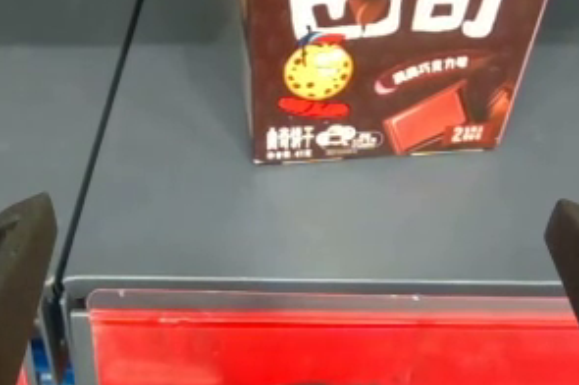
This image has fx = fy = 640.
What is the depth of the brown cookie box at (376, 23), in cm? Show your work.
Real span: about 9.2 cm
Endpoints: (246, 23), (536, 23)
Span in pixels = 536 - 246 = 290 px
Distance = focal length * real span / span in pixels = 640 * 9.2 / 290 = 20.3 cm
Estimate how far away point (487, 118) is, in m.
0.227
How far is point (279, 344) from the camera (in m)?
0.198
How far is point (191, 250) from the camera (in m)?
0.210
